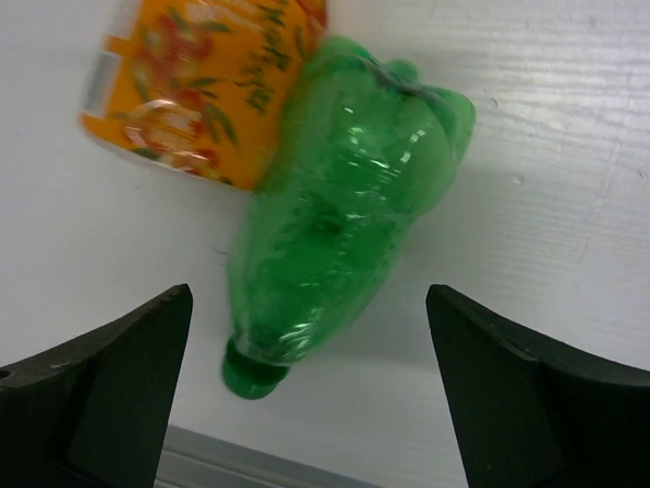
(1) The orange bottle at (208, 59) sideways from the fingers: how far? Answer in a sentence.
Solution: Seen from the wrist camera, the orange bottle at (208, 59) is offset from the fingertips by 27 mm to the left.
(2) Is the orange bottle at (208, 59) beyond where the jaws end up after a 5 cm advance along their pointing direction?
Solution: No.
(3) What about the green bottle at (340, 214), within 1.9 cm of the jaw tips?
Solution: No.
